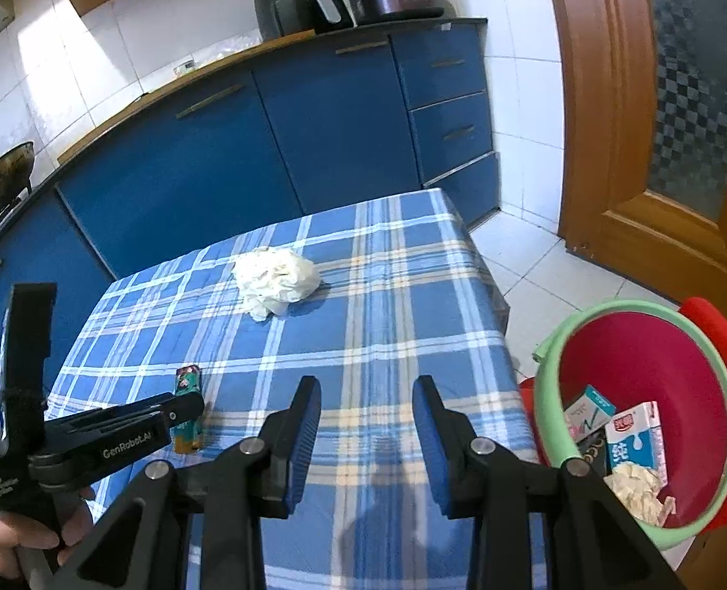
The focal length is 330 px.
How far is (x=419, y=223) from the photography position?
12.47 inches

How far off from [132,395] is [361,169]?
0.736 metres

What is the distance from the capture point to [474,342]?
0.207 m

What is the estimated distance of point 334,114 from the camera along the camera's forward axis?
692 millimetres

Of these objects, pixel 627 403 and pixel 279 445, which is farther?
pixel 627 403

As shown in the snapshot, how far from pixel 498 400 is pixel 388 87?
819 mm

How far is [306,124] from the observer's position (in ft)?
2.187

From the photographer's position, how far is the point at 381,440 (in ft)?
0.579

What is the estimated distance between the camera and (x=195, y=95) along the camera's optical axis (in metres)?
0.494

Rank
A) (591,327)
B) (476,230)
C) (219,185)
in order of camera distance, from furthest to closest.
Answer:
(476,230) → (219,185) → (591,327)

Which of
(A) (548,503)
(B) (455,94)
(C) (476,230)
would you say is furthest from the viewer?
(C) (476,230)

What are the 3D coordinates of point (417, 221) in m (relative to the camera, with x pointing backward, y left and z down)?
(-0.321, -0.054, -0.074)

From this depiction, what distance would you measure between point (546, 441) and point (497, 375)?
6.7cm

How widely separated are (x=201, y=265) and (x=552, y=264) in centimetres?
102.6

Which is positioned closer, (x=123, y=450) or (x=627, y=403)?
(x=123, y=450)

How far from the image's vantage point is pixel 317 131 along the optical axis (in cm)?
69.1

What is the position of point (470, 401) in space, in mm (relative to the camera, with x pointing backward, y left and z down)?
(-178, -63, 63)

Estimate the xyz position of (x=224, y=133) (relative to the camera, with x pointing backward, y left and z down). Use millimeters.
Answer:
(-571, 286, -334)

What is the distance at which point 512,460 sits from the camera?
0.069m

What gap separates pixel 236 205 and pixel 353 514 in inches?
26.32

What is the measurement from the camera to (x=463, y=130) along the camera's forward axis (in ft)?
3.093

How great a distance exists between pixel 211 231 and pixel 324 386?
580 mm

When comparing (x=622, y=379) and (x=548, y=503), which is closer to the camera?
(x=548, y=503)
